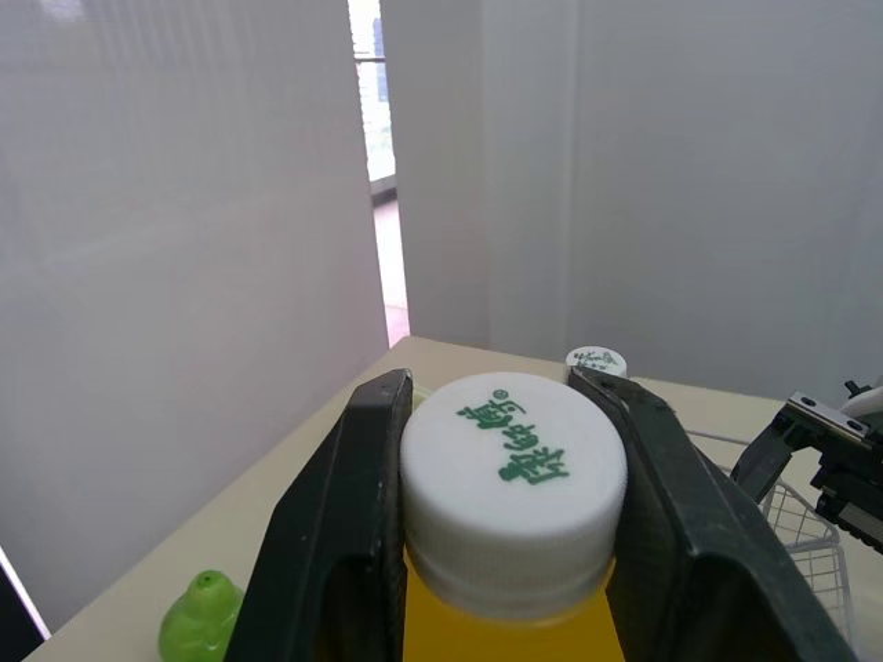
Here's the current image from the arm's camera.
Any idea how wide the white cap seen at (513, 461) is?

2.8 centimeters

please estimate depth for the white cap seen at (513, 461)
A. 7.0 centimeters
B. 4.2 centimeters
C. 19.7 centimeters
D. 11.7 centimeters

A.

